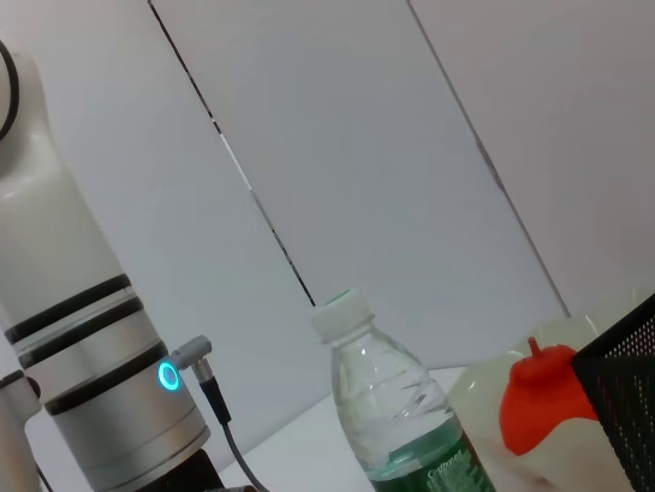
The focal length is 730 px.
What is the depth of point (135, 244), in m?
0.907
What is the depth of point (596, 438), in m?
0.390
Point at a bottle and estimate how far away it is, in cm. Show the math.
Location: (417, 470)
Edges: (364, 471), (458, 420)
Size in the image = sqrt((458 - 364)^2 + (471 - 420)^2) = 107 px
Physical size: about 5.8 cm
Depth = focal length * physical size / size in the image = 730 * 5.8 / 107 = 39.6 cm
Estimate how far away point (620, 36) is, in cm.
48.6
